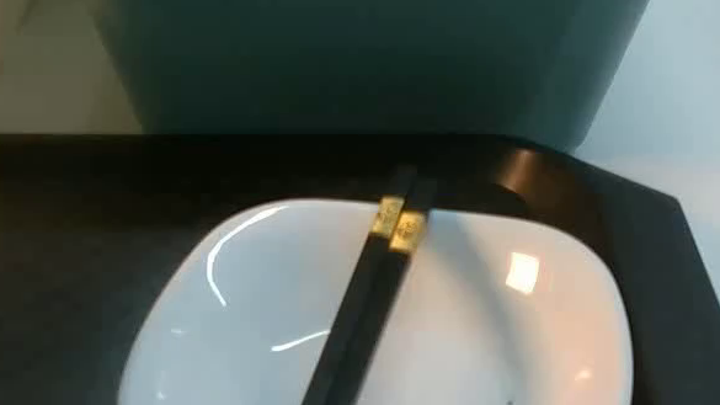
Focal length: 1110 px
Q: Tell which is farther away: the surface at (654, 52) or the dish at (506, 398).
A: surface at (654, 52)
Q: is the surface at (576, 19) further away than 220mm from cam
A: Yes
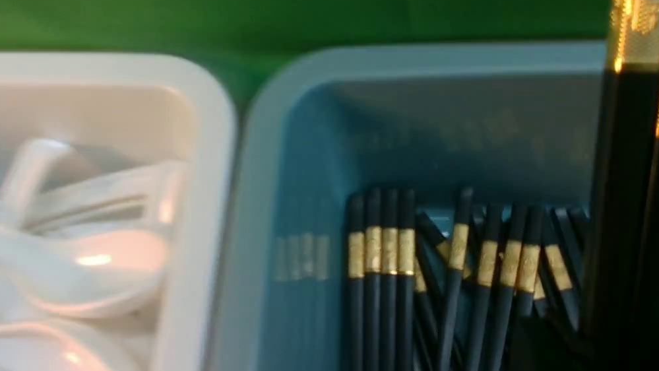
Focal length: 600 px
Q: is the grey-blue bin at (303, 156) further away than 140mm from cam
A: Yes
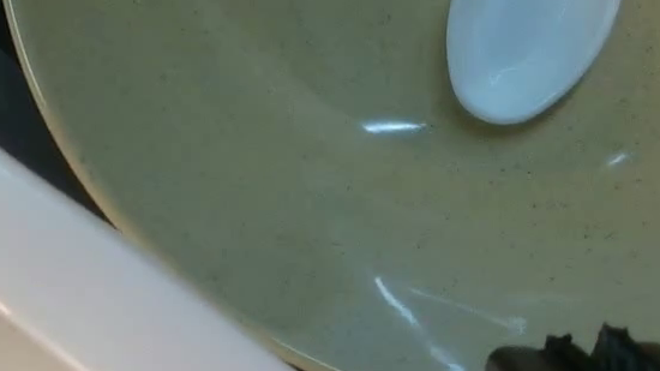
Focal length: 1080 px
Q: is the olive-yellow bowl at (295, 11) further away than 740mm from cam
A: No
